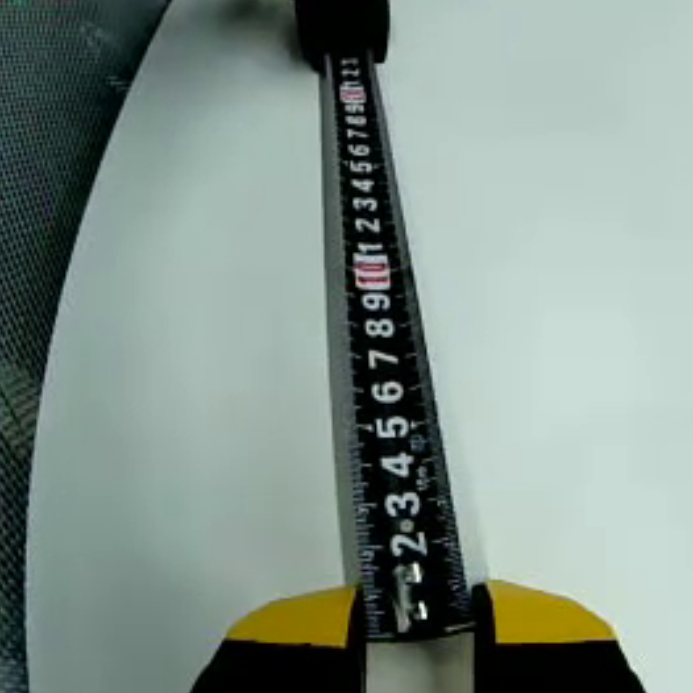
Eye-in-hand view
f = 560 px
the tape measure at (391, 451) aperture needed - 2.5 cm
